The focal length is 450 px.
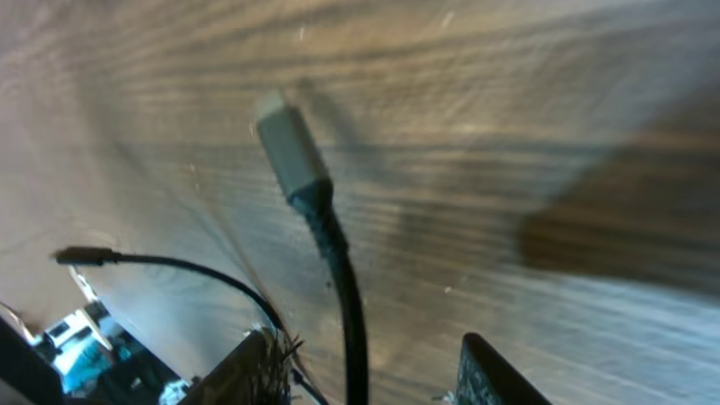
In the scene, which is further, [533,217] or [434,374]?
[434,374]

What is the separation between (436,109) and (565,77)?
0.028 meters

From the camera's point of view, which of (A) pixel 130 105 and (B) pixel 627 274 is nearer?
(B) pixel 627 274

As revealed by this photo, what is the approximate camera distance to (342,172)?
0.420ft

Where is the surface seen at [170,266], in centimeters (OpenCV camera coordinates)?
(-13.0, 4.3, 31.7)

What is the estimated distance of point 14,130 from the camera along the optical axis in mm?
481

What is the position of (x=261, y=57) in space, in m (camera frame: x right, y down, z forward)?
(-0.027, -0.040, 0.124)

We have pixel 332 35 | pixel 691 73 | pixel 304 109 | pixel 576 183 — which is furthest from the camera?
pixel 304 109

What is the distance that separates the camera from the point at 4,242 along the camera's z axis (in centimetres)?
73.7

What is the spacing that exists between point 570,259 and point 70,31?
23.4 centimetres

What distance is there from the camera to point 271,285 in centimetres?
21.2

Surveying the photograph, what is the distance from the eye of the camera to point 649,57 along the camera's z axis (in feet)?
0.207

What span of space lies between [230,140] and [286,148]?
0.066 meters

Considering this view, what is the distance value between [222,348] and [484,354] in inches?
12.33

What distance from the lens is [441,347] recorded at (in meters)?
0.142

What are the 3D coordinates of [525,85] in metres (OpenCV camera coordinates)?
(0.029, -0.021, 0.078)

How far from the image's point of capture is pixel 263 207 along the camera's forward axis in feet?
0.569

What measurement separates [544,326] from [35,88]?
0.362 metres

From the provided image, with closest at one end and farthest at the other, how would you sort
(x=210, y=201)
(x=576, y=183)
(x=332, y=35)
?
(x=576, y=183)
(x=332, y=35)
(x=210, y=201)

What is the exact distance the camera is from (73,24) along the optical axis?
0.206 metres

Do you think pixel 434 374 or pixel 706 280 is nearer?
pixel 706 280

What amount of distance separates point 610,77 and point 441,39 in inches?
1.21

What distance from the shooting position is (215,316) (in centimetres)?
31.6
